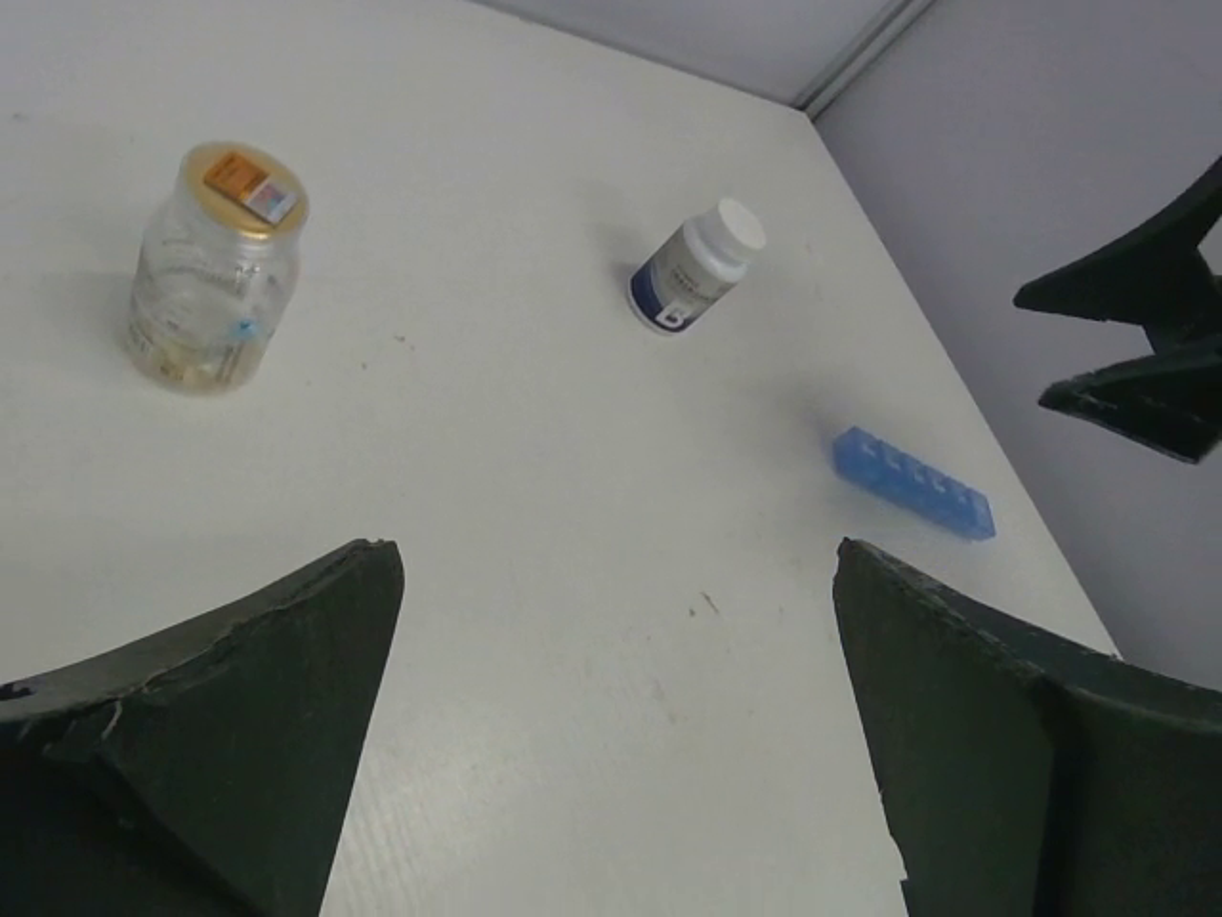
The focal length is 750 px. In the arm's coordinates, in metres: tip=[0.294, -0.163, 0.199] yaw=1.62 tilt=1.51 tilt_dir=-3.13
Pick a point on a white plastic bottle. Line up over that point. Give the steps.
White plastic bottle: at (707, 256)
Going straight down, the gripper lands at: (331, 752)
Offset right in the picture ≈ 0.134 m
Offset up in the picture ≈ 0.292 m
Picture right, in the arm's axes = (cos(yaw), sin(yaw)) = (cos(1.62), sin(1.62)) = (-0.049, 0.999)
Picture up, in the arm's axes = (-sin(yaw), cos(yaw)) = (-0.999, -0.049)
Move = offset right × picture right + offset up × picture up = 0.134 × (-0.049, 0.999) + 0.292 × (-0.999, -0.049) = (-0.298, 0.120) m
Goal = tip + move = (0.294, -0.163) + (-0.298, 0.120) = (-0.004, -0.043) m
Length of the move = √((-0.298)² + 0.120²) = 0.321 m
Lined up already (within 0.02 m)? 0.321 ≥ 0.02, so no
